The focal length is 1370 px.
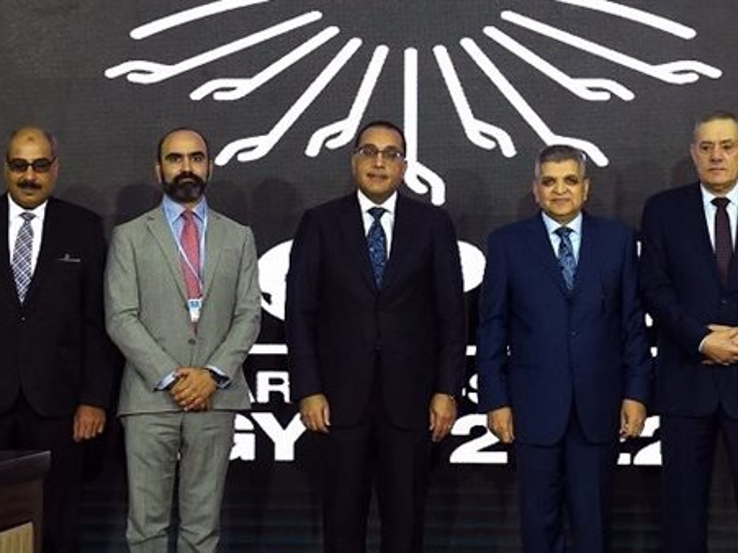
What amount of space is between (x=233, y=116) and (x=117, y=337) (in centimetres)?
121

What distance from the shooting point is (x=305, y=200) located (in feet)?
17.2

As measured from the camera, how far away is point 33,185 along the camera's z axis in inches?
181

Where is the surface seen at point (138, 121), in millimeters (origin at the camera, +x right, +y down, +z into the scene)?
(-888, -595, 5287)

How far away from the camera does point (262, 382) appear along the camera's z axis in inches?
203

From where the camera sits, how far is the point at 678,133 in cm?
513

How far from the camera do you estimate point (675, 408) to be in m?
4.35

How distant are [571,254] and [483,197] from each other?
91 cm

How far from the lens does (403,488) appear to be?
4.34m

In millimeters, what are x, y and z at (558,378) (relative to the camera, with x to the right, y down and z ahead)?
(585, 315, 4223)

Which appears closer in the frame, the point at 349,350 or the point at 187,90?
the point at 349,350

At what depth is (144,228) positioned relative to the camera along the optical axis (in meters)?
4.52

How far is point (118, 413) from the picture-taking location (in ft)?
14.7

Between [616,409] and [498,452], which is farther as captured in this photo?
[498,452]

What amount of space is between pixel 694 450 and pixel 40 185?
7.59 feet

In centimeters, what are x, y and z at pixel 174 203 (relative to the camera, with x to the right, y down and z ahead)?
(-65, -24, 457)

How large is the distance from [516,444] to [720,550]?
4.02ft

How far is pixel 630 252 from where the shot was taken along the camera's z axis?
4338 millimetres

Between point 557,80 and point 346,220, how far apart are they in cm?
118

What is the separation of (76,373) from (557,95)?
2055 millimetres
